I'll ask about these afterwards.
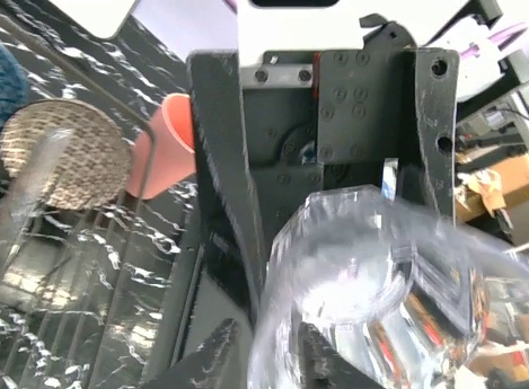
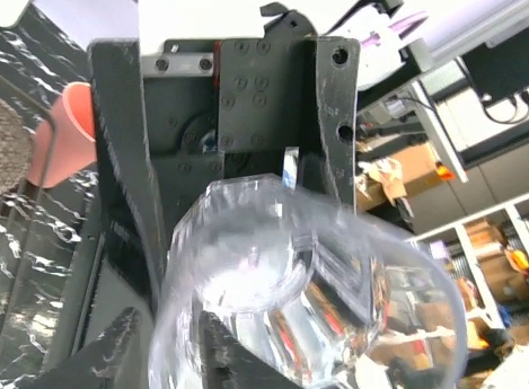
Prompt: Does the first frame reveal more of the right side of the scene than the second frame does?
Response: no

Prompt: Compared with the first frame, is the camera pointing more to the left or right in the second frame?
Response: right

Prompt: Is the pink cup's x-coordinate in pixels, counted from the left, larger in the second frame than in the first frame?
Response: no

